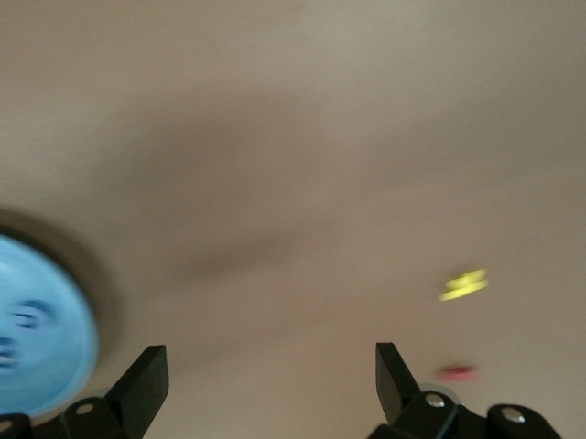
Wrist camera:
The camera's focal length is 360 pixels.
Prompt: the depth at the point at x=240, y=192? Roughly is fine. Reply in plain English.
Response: 12in.

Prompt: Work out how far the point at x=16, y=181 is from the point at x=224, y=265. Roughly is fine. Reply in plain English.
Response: Best guess: 7in.

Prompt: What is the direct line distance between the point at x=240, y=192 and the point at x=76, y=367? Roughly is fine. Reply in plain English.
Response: Just about 9in.

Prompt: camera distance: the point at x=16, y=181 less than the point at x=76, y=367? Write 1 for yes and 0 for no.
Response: 1

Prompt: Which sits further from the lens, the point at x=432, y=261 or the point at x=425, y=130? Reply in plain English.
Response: The point at x=432, y=261, it's more distant.

